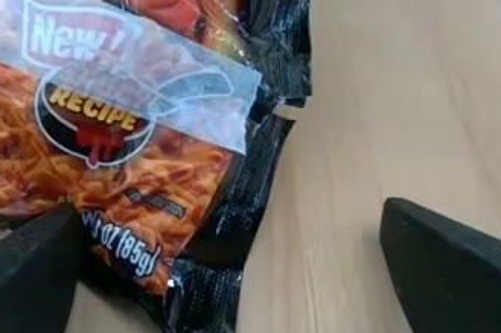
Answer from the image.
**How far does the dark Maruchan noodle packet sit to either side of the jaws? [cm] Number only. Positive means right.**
-3.8

